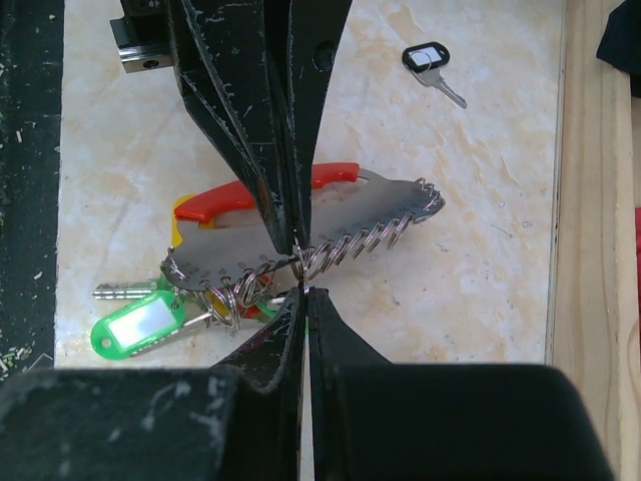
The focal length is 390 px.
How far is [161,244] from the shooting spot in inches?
8.47

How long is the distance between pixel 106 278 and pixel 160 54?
0.12 metres

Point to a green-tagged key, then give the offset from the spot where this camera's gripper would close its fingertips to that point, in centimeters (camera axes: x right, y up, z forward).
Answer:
[139, 326], offset (-8.5, -2.0, 4.2)

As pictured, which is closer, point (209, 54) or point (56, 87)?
point (209, 54)

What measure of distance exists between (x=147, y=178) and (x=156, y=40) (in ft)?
0.30

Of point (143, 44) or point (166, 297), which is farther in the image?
point (166, 297)

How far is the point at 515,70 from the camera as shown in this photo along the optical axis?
345 mm

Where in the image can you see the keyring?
(352, 214)

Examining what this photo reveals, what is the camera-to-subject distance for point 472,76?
0.33 m

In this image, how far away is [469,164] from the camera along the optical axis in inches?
11.71

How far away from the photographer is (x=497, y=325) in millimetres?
264

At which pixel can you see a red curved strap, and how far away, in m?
(214, 199), 0.205 m

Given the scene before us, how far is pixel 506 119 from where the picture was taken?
32.3 centimetres

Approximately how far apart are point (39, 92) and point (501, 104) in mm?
335

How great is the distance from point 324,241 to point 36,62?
8.43 inches

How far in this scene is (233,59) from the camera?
0.11 meters

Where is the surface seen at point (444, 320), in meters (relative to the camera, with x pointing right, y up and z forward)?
(0.080, -0.049, 0.253)

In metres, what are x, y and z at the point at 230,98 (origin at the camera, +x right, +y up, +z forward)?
(-0.026, 0.042, 0.114)

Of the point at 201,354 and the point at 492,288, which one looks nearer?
the point at 201,354

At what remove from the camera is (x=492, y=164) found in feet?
1.00
